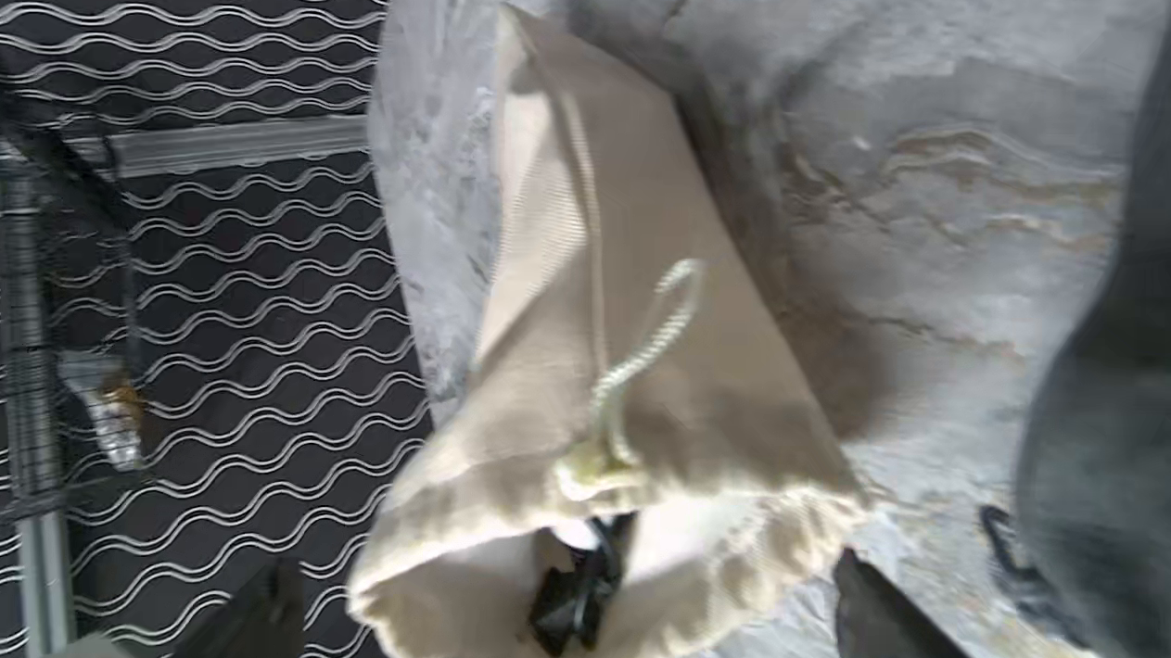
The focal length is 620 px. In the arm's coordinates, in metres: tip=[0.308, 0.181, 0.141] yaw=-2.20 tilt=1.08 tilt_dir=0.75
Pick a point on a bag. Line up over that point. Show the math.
Bag: at (641, 401)
Going straight down, the gripper lands at: (1046, 390)
Gap right in the picture: about -0.059 m
Gap up in the picture: about -0.011 m
Picture right, in the arm's axes = (cos(yaw), sin(yaw)) = (cos(-2.20), sin(-2.20)) = (-0.589, -0.808)
Picture up, in the arm's axes = (-sin(yaw), cos(yaw)) = (0.808, -0.589)
Move = gap right * picture right + gap up * picture up = -0.059 * (-0.589, -0.808) + (-0.011) * (0.808, -0.589) = (0.026, 0.054) m
Goal = tip + move = (0.308, 0.181) + (0.026, 0.054) = (0.334, 0.235) m
Length of the move = sqrt(0.026^2 + 0.054^2) = 0.060 m
Already lined up (within 0.02 m)? 0.060 >= 0.02, so no
